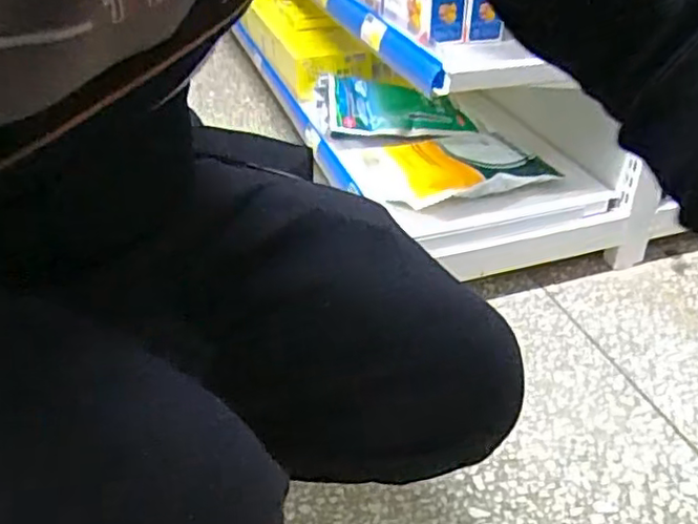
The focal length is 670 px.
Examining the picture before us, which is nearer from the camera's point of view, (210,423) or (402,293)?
(210,423)

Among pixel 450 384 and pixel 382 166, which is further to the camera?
pixel 382 166

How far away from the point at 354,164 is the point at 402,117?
13.5cm

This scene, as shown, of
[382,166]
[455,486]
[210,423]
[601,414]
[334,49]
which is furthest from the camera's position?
[334,49]

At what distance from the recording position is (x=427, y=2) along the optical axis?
2.520 ft

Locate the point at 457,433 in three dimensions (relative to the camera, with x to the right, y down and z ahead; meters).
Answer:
(0.073, 0.115, 0.446)

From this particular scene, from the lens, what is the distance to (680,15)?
0.796 ft

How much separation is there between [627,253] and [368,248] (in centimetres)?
59.5

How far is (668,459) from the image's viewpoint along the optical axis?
0.68 m

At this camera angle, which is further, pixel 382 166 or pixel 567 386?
pixel 382 166

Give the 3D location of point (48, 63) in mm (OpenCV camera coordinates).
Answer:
(-96, -64, 221)

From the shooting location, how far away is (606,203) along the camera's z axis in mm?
892

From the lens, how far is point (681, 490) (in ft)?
2.15

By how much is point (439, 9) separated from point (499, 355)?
18.36 inches

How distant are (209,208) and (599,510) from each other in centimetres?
47.6

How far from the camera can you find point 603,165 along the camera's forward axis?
912 millimetres

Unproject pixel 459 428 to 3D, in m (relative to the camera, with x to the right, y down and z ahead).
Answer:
(0.074, 0.113, 0.447)

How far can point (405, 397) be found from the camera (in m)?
0.45

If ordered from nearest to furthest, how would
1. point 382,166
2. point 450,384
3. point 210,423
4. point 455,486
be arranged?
point 210,423 < point 450,384 < point 455,486 < point 382,166

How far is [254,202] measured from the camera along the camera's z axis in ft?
1.50

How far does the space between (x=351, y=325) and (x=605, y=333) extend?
513 millimetres

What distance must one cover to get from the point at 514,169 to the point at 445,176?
0.310 ft

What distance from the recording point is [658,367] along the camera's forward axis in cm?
79.3
